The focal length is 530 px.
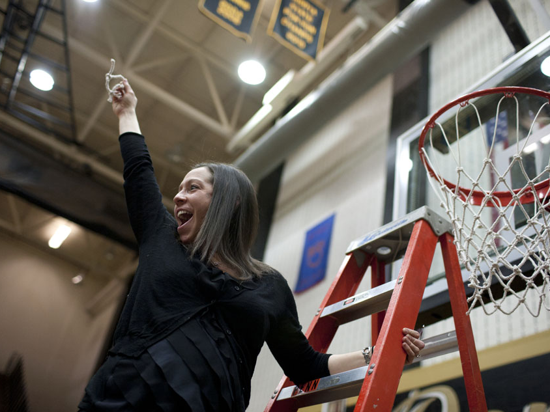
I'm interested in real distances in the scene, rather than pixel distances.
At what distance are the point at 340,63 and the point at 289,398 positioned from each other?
669cm

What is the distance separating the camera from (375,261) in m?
2.25

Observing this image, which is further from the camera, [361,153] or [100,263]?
[100,263]

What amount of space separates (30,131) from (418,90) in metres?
7.04

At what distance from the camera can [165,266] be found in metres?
1.39

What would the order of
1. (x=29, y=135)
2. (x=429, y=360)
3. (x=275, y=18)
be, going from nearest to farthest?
(x=429, y=360)
(x=275, y=18)
(x=29, y=135)

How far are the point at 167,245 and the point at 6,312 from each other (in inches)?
477

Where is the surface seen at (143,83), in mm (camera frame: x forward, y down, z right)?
(7436, -1707, -1830)

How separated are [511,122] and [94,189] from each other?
538 cm

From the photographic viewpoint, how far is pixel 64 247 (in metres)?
13.5

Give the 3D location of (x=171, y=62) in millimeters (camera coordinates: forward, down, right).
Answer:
(8165, -2203, -1580)

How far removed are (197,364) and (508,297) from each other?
8.51 ft

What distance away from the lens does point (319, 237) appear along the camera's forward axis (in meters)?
5.58

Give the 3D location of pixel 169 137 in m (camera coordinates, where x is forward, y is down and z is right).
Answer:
(9.58, -1.23, -1.89)

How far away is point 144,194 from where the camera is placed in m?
1.51

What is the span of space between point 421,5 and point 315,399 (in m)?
4.22

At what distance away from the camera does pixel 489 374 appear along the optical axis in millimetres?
3002

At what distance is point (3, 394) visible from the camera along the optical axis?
35.3 ft

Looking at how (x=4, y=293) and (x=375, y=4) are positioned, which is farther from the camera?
(x=4, y=293)

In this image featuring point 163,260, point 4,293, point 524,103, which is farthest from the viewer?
point 4,293

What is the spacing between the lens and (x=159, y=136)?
31.4 ft

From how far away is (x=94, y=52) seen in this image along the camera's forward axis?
302 inches

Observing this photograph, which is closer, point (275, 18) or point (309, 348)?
point (309, 348)
